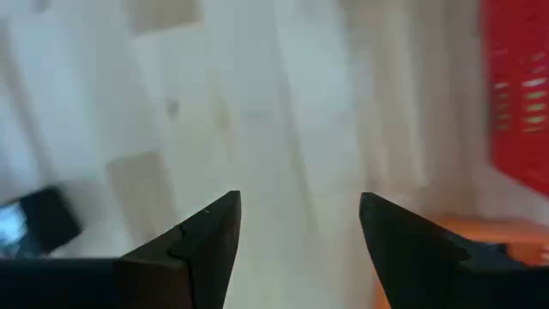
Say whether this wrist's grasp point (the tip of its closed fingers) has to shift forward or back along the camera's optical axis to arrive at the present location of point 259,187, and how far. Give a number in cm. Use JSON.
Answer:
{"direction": "forward", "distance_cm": 9.0}

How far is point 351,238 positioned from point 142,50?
0.644ft

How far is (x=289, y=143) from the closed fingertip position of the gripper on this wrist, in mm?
90

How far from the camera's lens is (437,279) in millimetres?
63

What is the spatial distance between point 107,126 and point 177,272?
16.7cm

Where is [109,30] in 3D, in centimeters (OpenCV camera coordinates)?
(-10.6, -8.0, 17.7)

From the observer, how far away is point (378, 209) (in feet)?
0.293

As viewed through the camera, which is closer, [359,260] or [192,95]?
[192,95]

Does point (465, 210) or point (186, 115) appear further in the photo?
point (465, 210)

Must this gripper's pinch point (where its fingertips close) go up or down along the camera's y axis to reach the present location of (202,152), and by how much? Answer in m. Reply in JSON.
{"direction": "up", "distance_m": 0.021}

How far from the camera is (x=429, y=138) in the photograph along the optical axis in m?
0.201

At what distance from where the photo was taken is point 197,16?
17.9 centimetres

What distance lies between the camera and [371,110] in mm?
196

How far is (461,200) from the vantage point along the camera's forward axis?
0.210m

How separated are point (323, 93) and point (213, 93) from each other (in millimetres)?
75

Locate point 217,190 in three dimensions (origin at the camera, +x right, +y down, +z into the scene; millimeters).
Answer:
(-41, 24, 197)

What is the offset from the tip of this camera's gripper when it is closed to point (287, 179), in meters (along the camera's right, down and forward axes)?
(-0.002, -0.001, 0.090)

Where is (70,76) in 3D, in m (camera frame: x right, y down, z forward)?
(-0.133, -0.051, 0.180)

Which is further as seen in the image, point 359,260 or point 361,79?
point 359,260

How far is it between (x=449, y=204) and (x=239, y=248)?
0.529 feet

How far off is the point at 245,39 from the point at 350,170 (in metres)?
0.115

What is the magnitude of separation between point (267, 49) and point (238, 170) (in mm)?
84

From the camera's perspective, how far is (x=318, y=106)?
193mm

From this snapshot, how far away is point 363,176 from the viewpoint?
0.203 m

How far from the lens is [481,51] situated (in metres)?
0.189
